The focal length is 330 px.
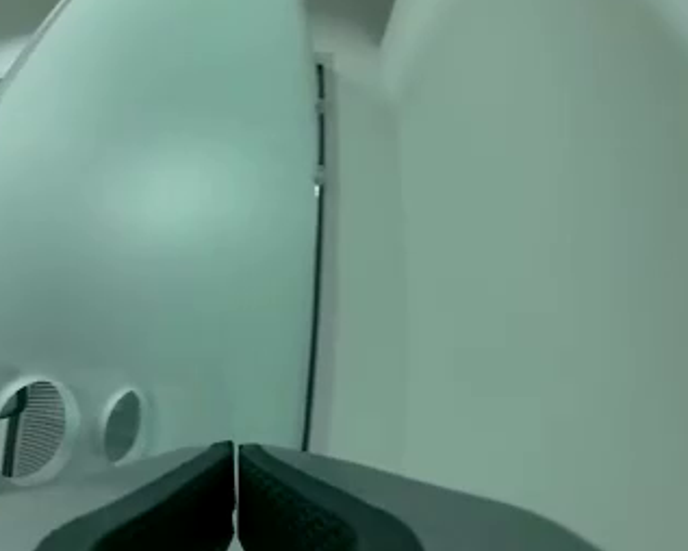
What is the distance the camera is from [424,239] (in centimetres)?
93.9

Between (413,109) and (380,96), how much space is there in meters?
0.22

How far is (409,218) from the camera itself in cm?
103.1

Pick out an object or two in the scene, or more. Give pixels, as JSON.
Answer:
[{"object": "door", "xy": [122, 200]}]

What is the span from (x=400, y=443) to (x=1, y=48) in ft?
8.72

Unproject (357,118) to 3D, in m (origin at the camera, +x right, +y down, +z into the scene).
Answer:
(0.069, -0.559, 1.146)

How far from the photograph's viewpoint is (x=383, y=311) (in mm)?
921

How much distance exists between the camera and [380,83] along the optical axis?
124.8cm

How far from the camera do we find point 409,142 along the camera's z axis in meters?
1.08

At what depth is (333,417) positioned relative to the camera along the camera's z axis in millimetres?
799

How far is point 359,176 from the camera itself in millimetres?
1053

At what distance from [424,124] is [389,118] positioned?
0.23 meters

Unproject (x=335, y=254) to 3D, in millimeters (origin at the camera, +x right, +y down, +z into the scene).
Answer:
(-23, -58, 940)

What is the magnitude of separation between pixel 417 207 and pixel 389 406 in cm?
55.8

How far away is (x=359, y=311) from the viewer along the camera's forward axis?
0.90 m
